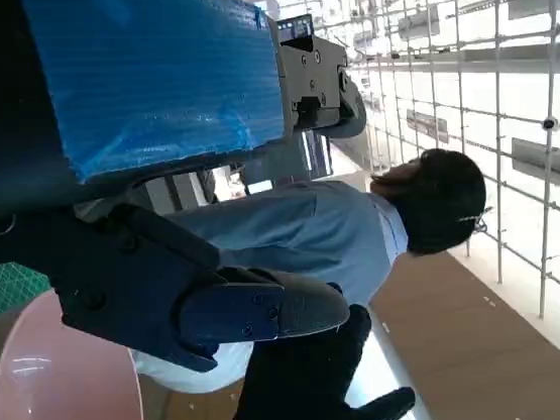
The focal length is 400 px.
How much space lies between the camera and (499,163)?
323.2 cm

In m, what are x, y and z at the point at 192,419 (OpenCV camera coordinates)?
(-0.525, 1.255, 2.345)

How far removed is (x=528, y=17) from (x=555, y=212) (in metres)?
1.388

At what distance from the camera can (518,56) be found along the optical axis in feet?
9.274

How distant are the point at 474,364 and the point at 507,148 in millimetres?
1829

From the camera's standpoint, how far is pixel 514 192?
10.492 feet

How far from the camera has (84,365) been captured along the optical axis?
0.327m

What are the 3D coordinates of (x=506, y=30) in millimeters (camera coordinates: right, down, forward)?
(1680, -1332, 2890)

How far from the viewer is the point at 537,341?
233.3 cm

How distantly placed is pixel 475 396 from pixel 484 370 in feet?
0.688

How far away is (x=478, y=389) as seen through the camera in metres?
2.089

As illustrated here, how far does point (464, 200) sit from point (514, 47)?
272.2 centimetres

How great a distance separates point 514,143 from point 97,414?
3.466 m

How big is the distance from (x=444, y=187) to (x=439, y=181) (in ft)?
0.053

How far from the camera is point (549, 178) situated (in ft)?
9.109

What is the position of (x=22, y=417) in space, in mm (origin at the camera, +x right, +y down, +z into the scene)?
(-186, 150, 286)

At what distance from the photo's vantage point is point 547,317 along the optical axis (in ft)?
9.115

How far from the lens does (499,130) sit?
3163 millimetres
